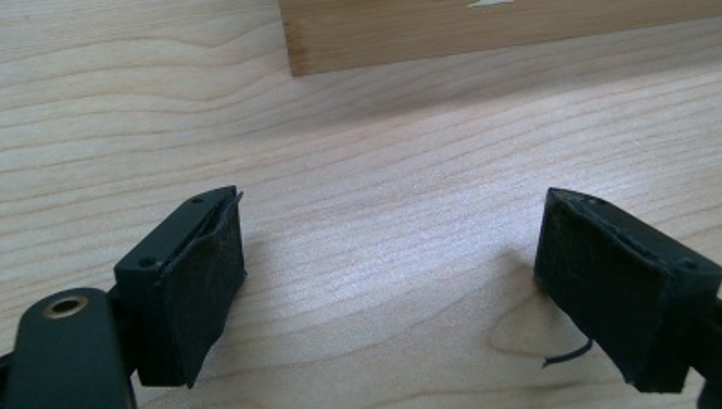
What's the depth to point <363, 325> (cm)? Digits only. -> 9.6
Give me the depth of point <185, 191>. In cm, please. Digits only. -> 11.2
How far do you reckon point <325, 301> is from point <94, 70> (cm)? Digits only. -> 11.2
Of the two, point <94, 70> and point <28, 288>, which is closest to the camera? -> point <28, 288>
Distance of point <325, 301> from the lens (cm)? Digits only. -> 9.9
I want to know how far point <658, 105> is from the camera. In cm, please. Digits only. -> 12.8
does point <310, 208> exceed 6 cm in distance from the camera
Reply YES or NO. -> YES
